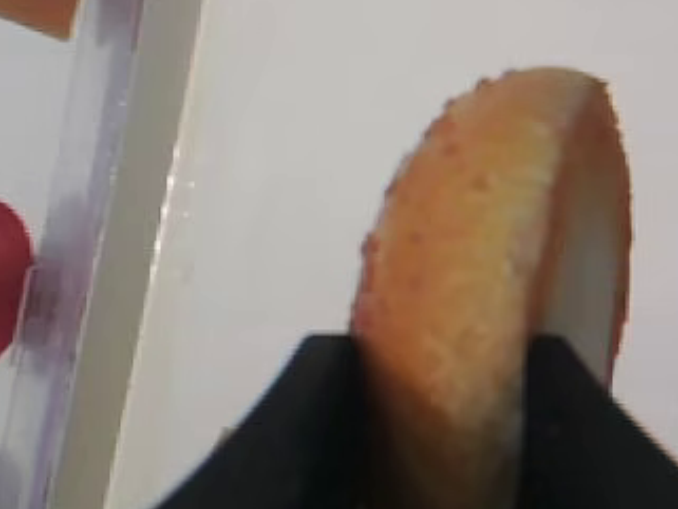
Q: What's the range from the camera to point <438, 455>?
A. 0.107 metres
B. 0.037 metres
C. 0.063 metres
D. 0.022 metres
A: A
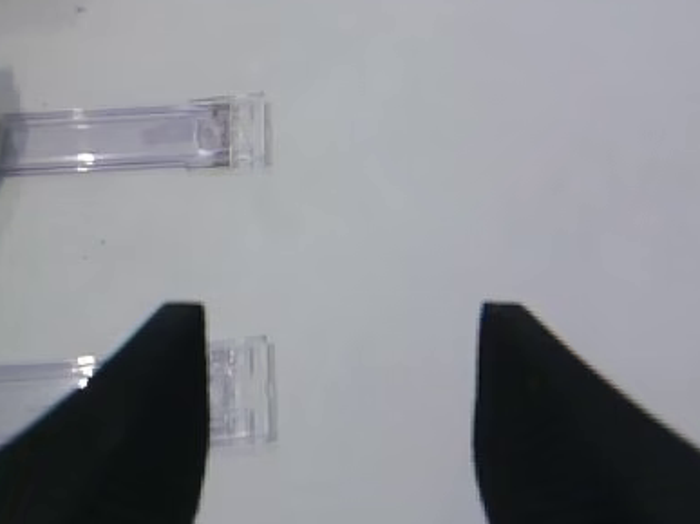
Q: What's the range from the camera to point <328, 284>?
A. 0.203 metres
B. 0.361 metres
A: B
